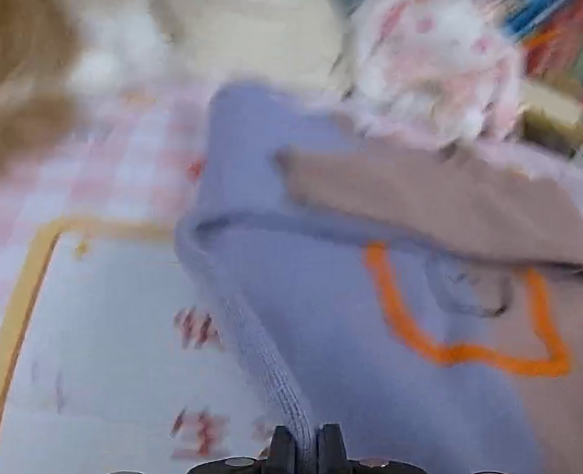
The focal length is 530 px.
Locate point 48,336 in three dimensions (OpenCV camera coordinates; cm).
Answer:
(-11.7, 4.5, 23.3)

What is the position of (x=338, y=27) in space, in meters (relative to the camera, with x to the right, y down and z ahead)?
(0.051, -0.241, 0.575)

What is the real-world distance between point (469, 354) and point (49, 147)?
12.48 inches

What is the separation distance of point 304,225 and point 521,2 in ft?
1.792

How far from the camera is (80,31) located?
0.396 metres

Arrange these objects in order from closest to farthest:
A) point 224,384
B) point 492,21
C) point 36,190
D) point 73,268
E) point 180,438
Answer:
point 180,438
point 224,384
point 73,268
point 36,190
point 492,21

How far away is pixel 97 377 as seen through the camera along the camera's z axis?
223 millimetres

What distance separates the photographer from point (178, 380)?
234 mm

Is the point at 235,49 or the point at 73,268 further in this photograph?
the point at 235,49

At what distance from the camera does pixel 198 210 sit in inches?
12.51

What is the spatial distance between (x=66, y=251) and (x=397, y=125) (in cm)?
39.2

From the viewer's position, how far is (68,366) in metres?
0.223

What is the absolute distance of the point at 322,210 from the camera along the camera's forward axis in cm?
34.3

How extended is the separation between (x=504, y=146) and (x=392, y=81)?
17.6cm

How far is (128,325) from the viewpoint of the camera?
0.253 m

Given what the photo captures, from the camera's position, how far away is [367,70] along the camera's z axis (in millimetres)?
564

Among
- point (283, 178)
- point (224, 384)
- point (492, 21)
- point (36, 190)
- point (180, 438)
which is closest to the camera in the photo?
point (180, 438)

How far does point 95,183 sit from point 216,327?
0.149m

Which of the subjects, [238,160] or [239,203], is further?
[238,160]

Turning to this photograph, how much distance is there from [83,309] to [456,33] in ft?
1.503

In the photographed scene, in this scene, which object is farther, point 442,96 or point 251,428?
point 442,96

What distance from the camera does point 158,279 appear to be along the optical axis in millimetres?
284

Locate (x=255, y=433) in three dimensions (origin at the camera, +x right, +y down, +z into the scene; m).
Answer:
(-0.016, 0.085, 0.220)
